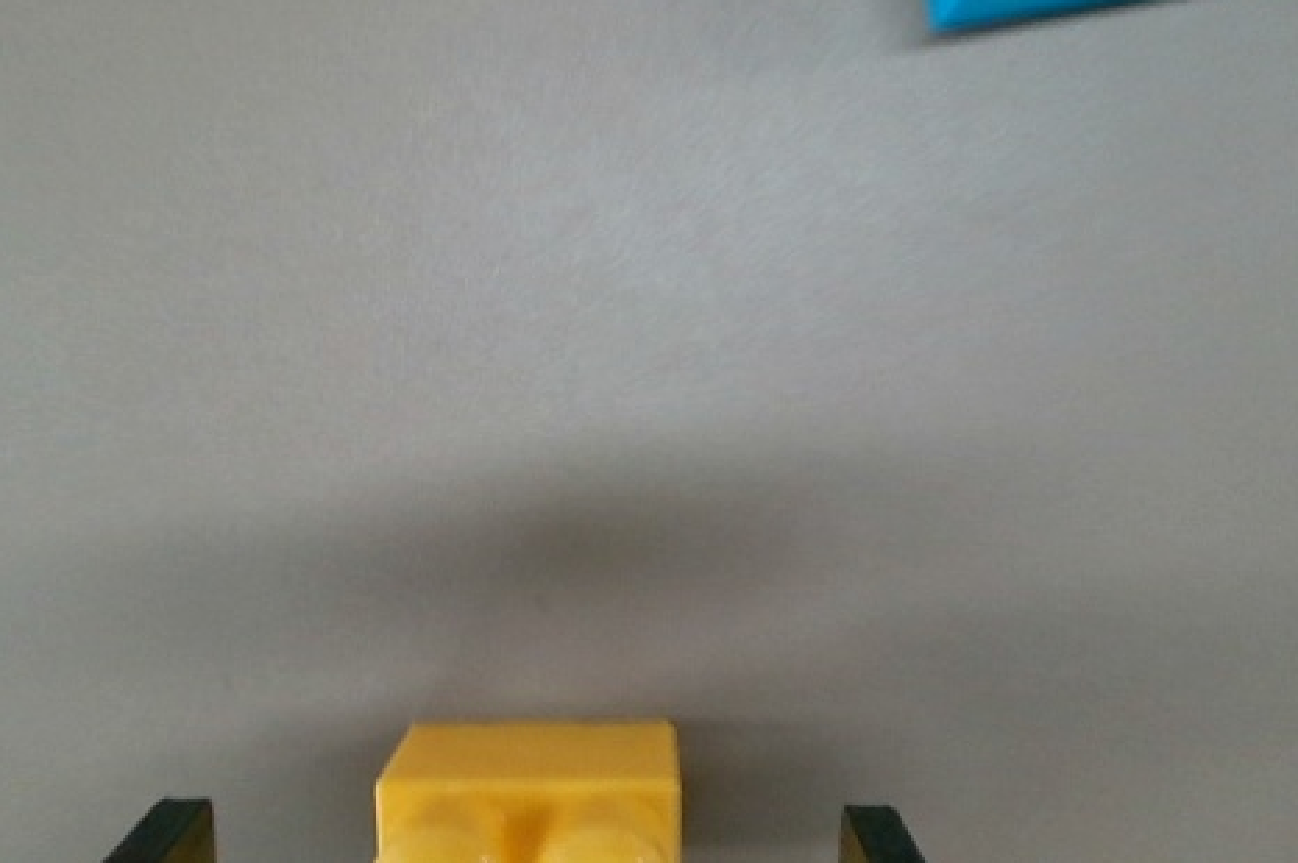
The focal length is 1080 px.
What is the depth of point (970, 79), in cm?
24.4
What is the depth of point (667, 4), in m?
0.245
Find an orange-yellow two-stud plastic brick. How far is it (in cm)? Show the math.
Location: (513, 822)
Endpoints: (380, 842), (681, 842)
Size in the image = 681 - 380 = 301 px
True size ≈ 5.8 cm
Distance = focal length * true size / size in the image = 1080 * 5.8 / 301 = 20.8 cm
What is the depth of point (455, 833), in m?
0.204
